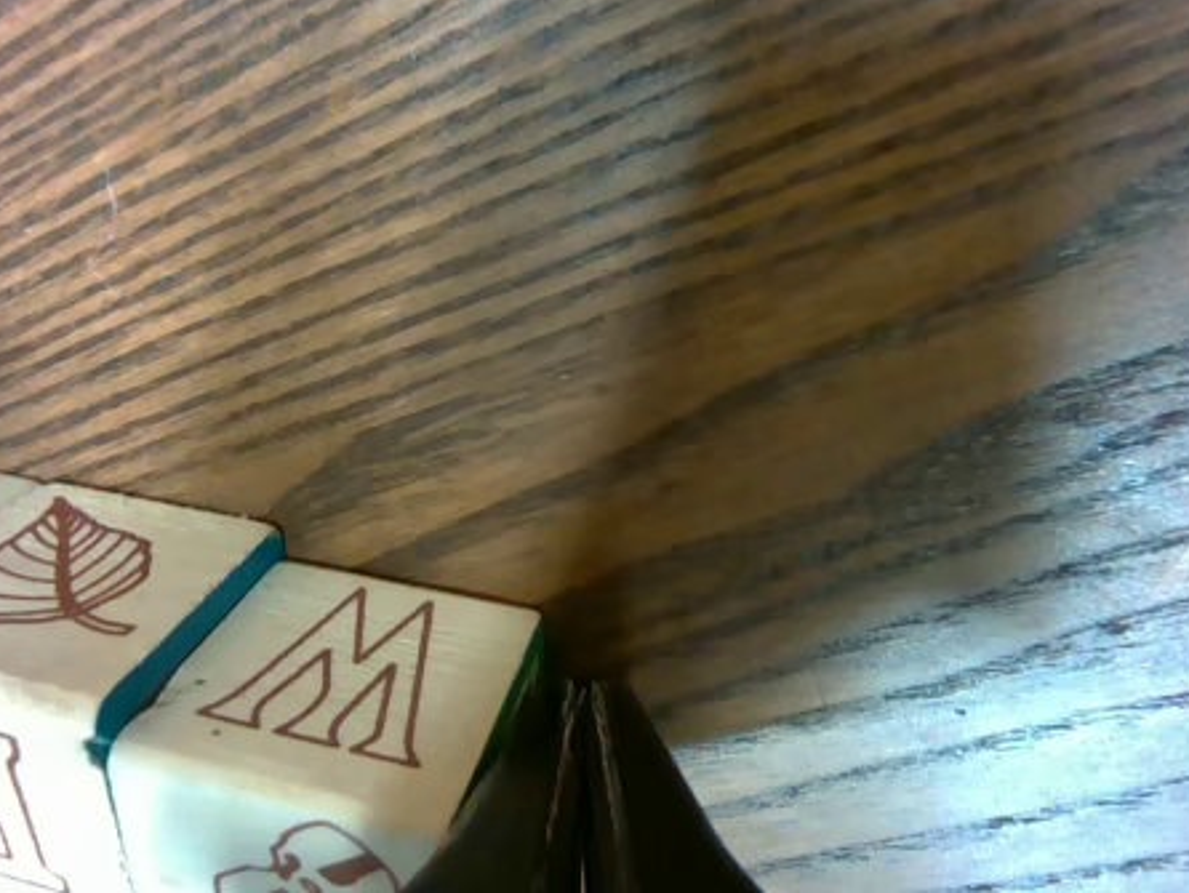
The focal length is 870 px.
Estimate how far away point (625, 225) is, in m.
0.073
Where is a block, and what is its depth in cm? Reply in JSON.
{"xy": [305, 750], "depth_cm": 7.2}
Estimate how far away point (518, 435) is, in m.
0.084
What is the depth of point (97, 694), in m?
0.072
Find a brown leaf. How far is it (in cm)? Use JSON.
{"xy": [73, 561], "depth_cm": 8.7}
